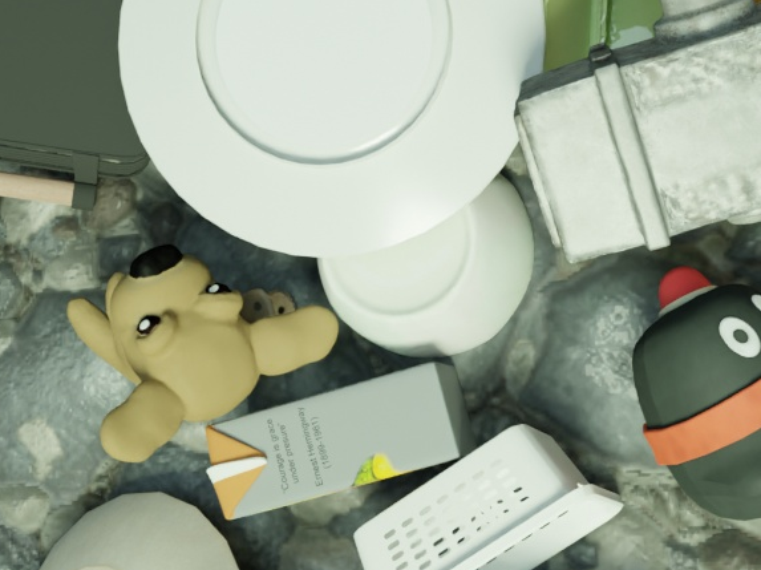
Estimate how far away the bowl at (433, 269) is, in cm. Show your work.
Edge pixels: (334, 312), (530, 221)
Physical size ≈ 11.2 cm
Size in the image = √((530 − 334)² + (312 − 221)²) = 216 px
Focal length ≈ 1220 px
Distance = focal length × physical size ÷ size in the image = 1220 × 11.2 ÷ 216 = 63.3 cm
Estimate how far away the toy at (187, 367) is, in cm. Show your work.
Edge pixels: (100, 442), (331, 311)
Physical size ≈ 13.7 cm
Size in the image = √((331 − 100)² + (442 − 311)²) = 266 px
Distance = focal length × physical size ÷ size in the image = 1220 × 13.7 ÷ 266 = 62.8 cm
